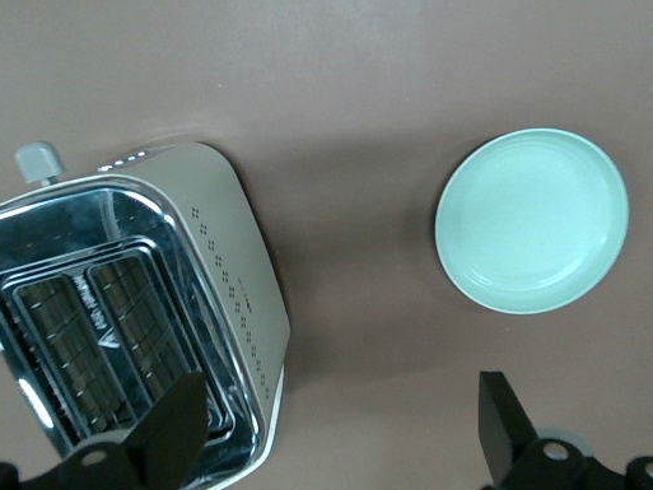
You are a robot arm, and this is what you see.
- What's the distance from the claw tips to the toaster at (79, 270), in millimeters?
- 241 mm.
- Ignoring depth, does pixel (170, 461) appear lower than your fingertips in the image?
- Yes.
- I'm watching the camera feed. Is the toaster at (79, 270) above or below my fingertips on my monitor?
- Above.
